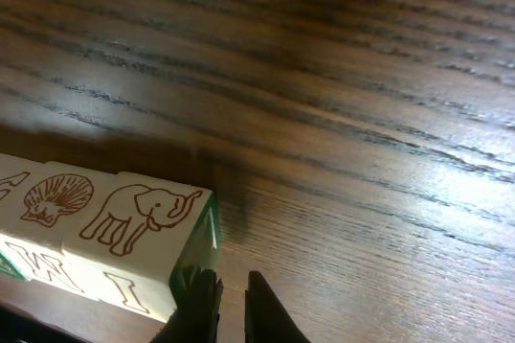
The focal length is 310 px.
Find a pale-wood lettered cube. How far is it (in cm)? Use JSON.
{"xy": [144, 242], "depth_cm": 7.9}
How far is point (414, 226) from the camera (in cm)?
7.2
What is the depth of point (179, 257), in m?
0.08
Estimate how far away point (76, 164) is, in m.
0.10
